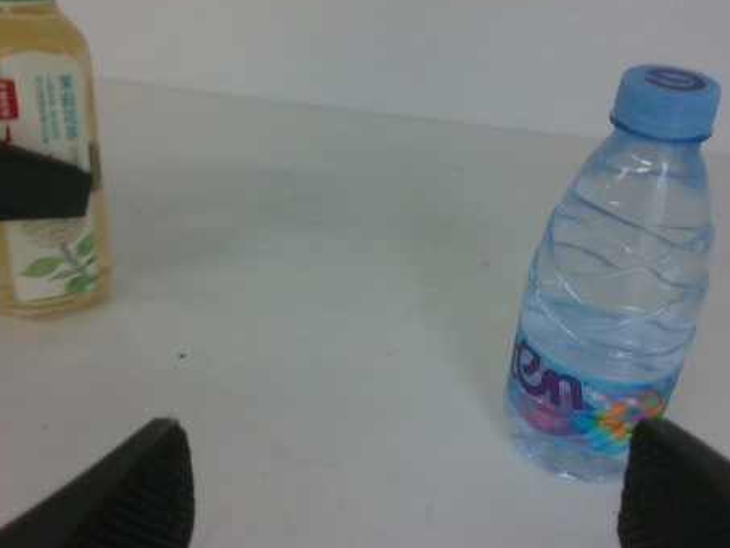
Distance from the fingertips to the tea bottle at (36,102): 10.1 in.
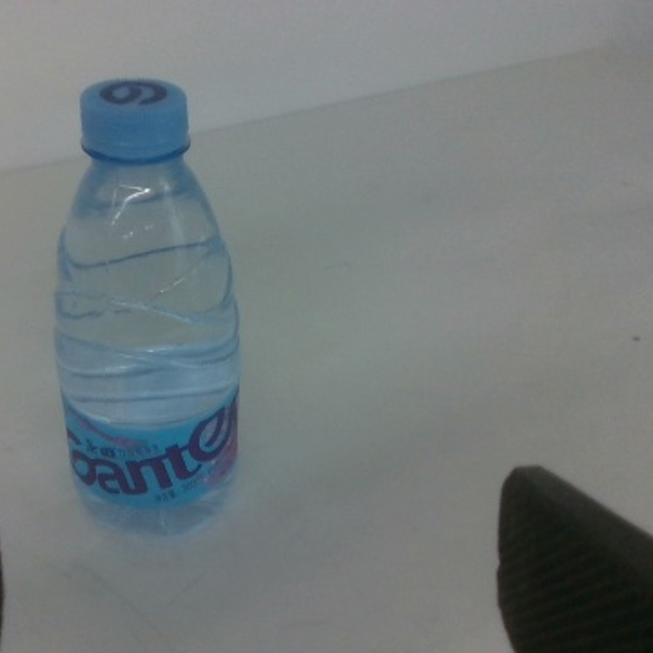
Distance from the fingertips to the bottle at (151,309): 5.7 in.
